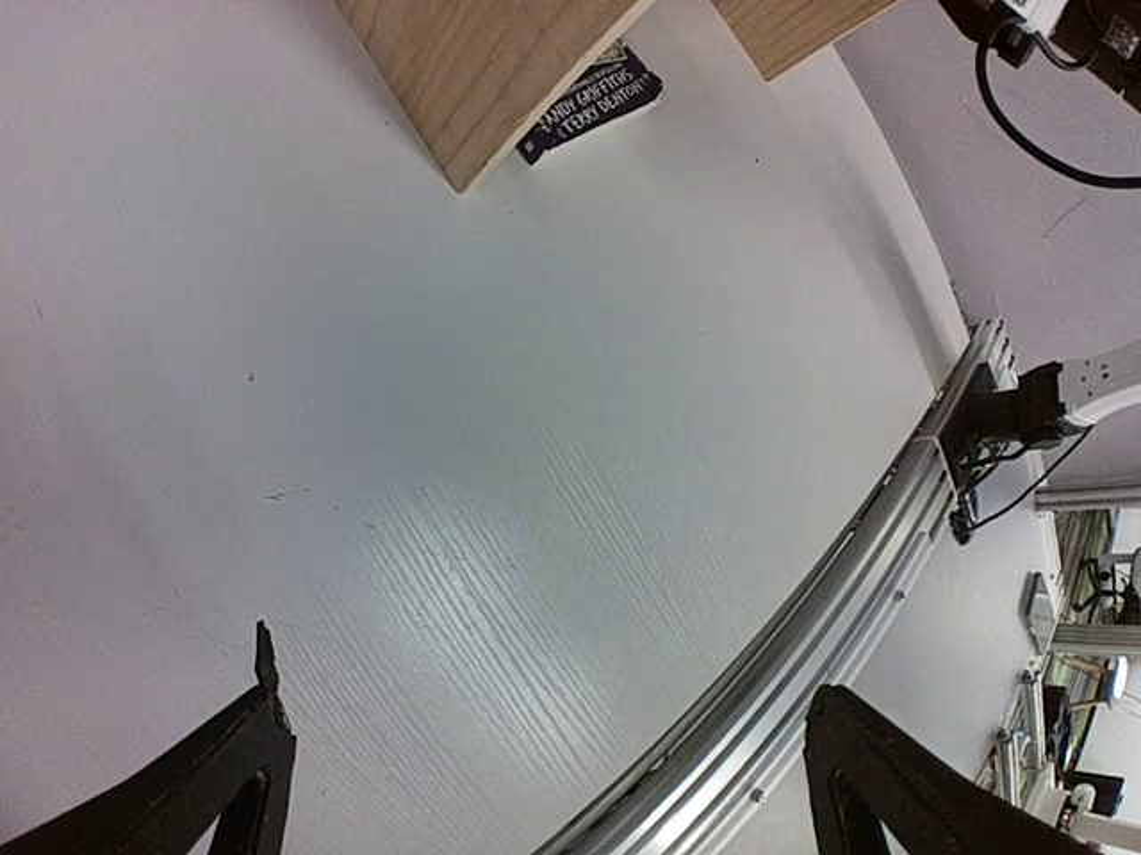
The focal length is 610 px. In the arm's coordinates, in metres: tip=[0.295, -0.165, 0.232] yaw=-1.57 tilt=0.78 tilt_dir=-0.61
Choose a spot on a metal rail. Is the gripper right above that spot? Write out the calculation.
Metal rail: pixel (683, 800)
Where the gripper would land: (335, 586)
Gap right in the picture ≈ 0.229 m
Gap up in the picture ≈ -0.168 m
Picture right, in the arm's axes = (cos(yaw), sin(yaw)) = (cos(-1.57), sin(-1.57)) = (0.001, -1.000)
Picture up, in the arm's axes = (-sin(yaw), cos(yaw)) = (1.000, 0.001)
Move = gap right * picture right + gap up * picture up = 0.229 * (0.001, -1.000) + (-0.168) * (1.000, 0.001) = (-0.168, -0.229) m
New position = tip + move = (0.295, -0.165) + (-0.168, -0.229) = (0.127, -0.394) m
Distance to move = sqrt((-0.168)^2 + (-0.229)^2) = 0.284 m
Lined up (within 0.02 m)? 0.284 >= 0.02, so no
